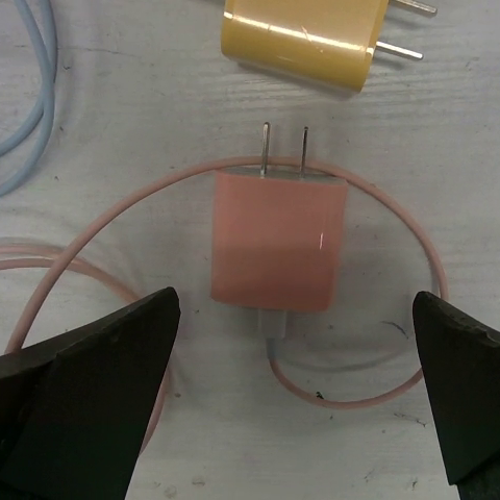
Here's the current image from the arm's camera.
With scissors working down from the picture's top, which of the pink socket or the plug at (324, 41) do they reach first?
the plug

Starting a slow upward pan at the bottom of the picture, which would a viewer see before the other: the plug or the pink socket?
the pink socket

